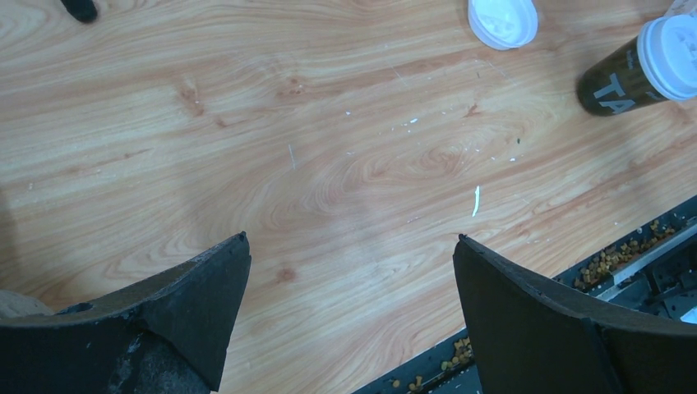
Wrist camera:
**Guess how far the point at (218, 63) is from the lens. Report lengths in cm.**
31.3 centimeters.

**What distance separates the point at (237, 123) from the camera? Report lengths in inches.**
I'd estimate 12.2 inches.

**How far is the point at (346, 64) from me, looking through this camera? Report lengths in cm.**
Somewhere near 35.2 centimeters.

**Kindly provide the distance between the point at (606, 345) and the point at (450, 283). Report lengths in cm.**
Straight line: 29.9 centimeters.

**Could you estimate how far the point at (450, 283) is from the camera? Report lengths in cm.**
I'd say 35.0 centimeters.

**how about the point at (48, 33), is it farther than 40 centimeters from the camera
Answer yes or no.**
no

